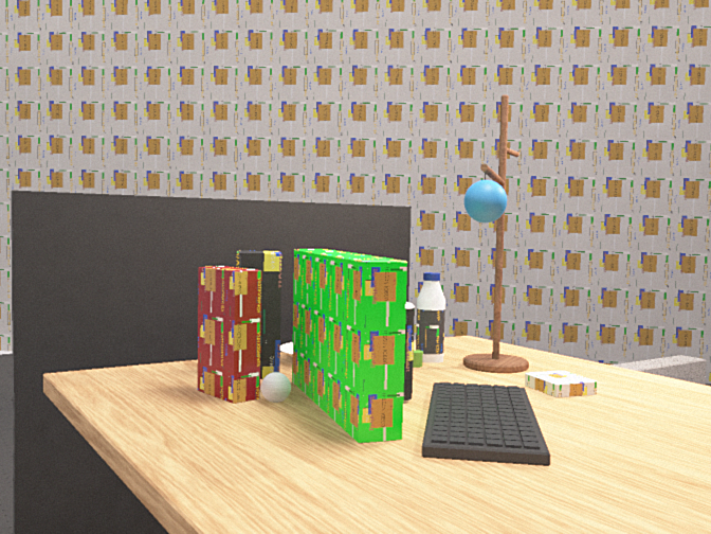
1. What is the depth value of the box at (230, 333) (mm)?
940 millimeters
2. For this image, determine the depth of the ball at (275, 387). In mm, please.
933 millimeters
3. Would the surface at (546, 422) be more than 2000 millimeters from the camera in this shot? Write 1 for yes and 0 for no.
0
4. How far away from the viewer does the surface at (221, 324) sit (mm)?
955 millimeters
